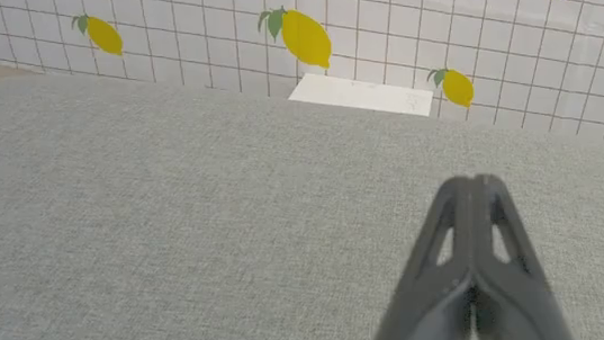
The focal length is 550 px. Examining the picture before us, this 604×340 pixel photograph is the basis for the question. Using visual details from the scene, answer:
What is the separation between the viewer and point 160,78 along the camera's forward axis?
105.3 cm

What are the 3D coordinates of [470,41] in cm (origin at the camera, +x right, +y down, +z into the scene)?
(26.7, -21.1, 85.2)

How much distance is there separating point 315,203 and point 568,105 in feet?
2.322

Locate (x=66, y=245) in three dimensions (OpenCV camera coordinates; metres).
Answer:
(-0.109, 0.036, 0.300)

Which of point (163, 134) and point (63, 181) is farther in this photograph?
point (163, 134)

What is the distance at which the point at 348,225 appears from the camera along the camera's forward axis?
299mm

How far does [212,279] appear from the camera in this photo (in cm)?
27.2

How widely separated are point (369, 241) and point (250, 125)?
0.489 feet

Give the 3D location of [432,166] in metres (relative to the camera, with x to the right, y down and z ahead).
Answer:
(0.083, -0.003, 0.349)

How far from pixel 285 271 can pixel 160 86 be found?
0.253m

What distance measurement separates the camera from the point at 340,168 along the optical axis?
348 mm

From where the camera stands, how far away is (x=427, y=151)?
36.6 cm

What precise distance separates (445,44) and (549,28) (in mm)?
169

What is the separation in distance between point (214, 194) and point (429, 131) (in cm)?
15.6

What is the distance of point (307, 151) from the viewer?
0.367 metres

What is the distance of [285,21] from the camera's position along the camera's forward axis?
3.055ft

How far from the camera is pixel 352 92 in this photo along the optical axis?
91.9 centimetres

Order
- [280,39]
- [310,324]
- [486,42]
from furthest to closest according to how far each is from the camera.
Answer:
[280,39] → [486,42] → [310,324]

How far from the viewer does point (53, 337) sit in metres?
0.251

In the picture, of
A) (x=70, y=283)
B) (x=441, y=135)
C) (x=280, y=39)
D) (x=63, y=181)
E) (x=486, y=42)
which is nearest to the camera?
(x=70, y=283)

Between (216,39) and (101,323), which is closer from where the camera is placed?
(101,323)

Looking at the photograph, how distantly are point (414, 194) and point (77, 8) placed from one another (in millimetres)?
876

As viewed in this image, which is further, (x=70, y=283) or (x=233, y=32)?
(x=233, y=32)
